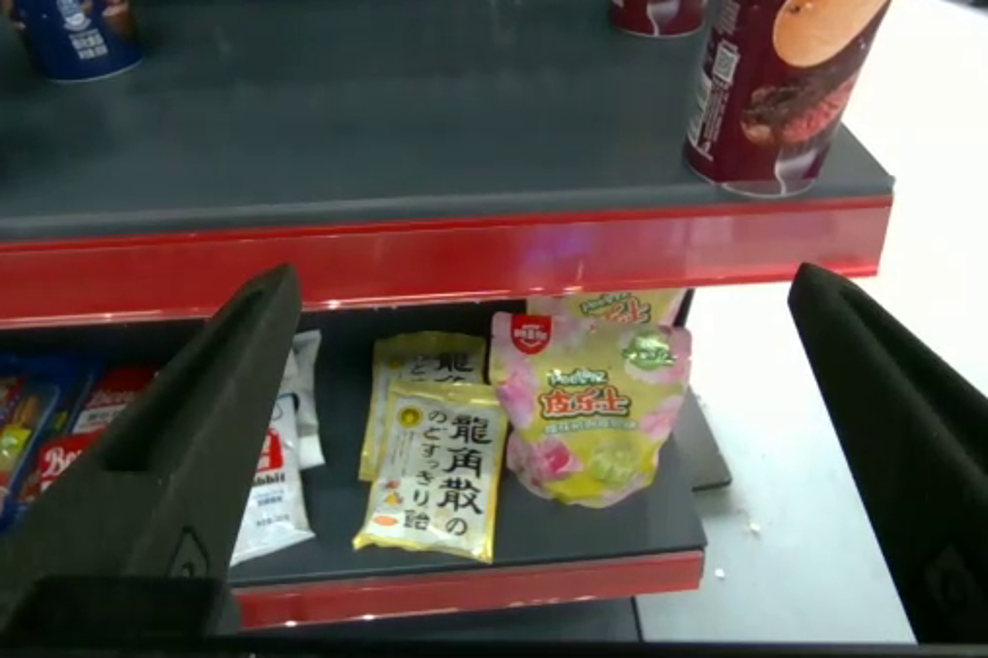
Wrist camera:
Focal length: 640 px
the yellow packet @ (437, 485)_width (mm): 124
